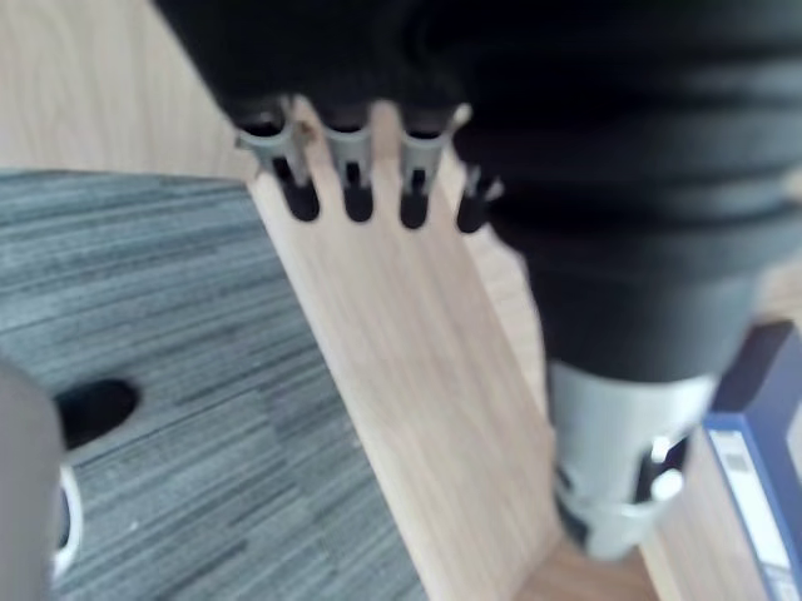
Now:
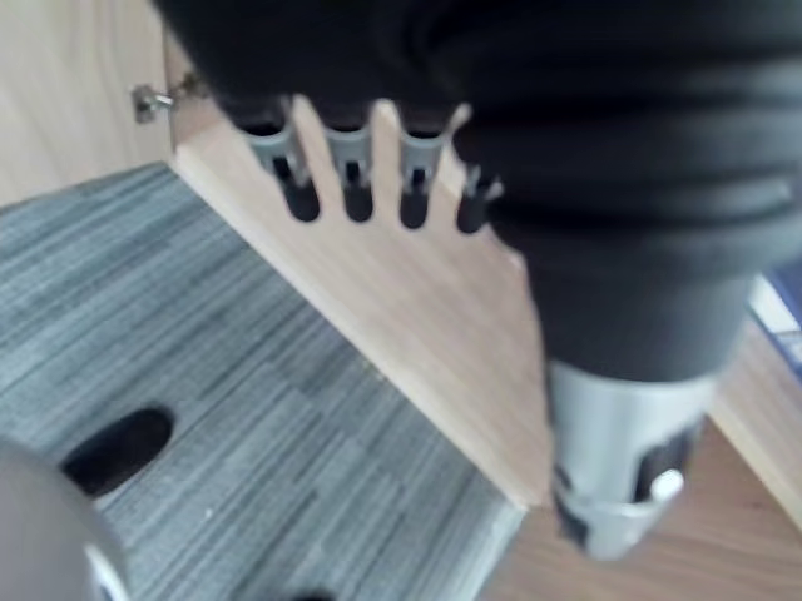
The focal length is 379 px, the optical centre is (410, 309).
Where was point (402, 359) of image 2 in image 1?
[385, 436]
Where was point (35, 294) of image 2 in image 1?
[77, 254]
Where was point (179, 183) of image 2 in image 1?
[249, 203]
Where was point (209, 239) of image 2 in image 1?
[253, 259]
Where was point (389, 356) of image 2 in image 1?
[373, 427]
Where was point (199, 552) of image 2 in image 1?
[107, 564]
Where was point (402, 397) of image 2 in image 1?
[371, 473]
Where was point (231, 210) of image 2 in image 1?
[283, 241]
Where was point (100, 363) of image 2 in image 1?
[103, 337]
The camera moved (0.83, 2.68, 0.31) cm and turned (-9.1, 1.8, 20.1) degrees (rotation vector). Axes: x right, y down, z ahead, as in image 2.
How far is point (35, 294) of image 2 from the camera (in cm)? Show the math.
In image 1: (77, 254)
Lens distortion: small
With the camera's turn undone = (77, 254) rotated by (9.1, -1.8, -20.1) degrees = (42, 316)
Parallax in y = 316 - 294 = 22 px
Pixels from centre = 316 - 309 = 7 px
Depth = (focal length * move down - pixels from centre * move ahead) / parallax = (379 * 2.68 - 7 * 0.31) / 22 = (1015.72 - 2.17) / 22 = 1013.55 / 22 = 46.1 cm
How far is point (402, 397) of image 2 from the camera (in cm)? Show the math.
In image 1: (371, 473)
Lens distortion: small
With the camera's turn undone = (371, 473) rotated by (9.1, -1.8, -20.1) degrees = (407, 412)
Parallax in y = 412 - 397 = 15 px
Pixels from centre = 412 - 309 = 103 px
Depth = (focal length * move down - pixels from centre * move ahead) / parallax = (379 * 2.68 - 103 * 0.31) / 15 = (1015.72 - 31.93) / 15 = 983.79 / 15 = 65.6 cm
